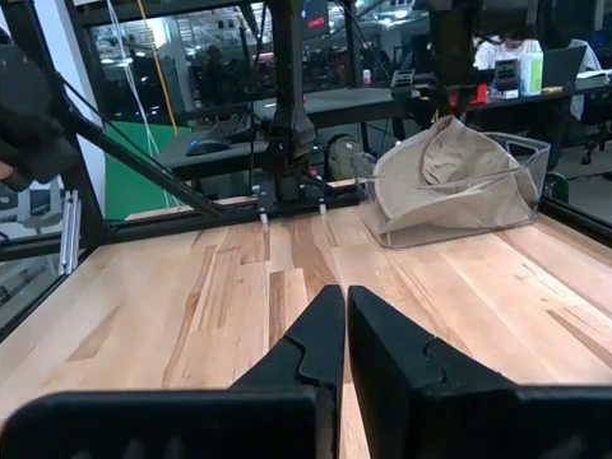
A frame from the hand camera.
What's the range from the camera to the spot at (x=369, y=109), in inches? -> 47.3 in
What's the range from the camera to the spot at (x=186, y=281), in inches? -> 22.5 in
What's the range from the camera to the spot at (x=213, y=259), in inches? -> 24.8 in
What's the range from the camera to the spot at (x=131, y=267), in inches? -> 25.6 in
